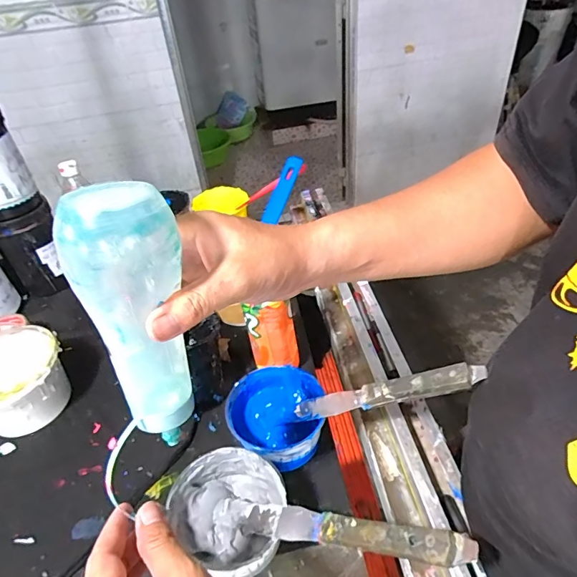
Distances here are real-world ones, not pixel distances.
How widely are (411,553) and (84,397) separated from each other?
1.585ft

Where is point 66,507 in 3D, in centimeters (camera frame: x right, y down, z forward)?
(-26.0, 25.6, 49.0)

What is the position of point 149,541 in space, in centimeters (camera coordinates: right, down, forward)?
(-8.8, 16.1, 26.6)

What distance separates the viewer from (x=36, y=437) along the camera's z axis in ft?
1.845

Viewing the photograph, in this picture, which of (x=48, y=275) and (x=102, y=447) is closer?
(x=102, y=447)

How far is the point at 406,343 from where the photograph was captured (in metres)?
1.684

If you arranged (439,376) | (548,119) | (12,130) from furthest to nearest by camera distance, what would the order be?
(12,130) > (439,376) > (548,119)

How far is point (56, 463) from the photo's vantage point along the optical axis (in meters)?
0.530

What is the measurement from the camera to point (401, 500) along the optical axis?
45.8cm

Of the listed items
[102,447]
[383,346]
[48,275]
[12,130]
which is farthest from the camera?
[12,130]

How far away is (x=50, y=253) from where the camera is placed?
29.80 inches

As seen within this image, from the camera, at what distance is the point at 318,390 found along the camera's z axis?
517mm

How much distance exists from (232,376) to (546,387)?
0.421 meters

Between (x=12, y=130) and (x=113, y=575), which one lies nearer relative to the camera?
(x=113, y=575)

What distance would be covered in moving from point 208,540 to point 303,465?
0.131m

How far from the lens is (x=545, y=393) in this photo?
272 mm

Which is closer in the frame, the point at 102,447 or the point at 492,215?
the point at 492,215

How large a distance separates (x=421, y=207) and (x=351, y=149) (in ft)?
6.619

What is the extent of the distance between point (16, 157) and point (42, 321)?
27.5cm

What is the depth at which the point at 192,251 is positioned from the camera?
297mm

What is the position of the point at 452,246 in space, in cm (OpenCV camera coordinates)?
(13.4, -3.4, 34.3)

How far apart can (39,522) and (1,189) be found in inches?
19.42

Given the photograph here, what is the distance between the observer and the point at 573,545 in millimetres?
230
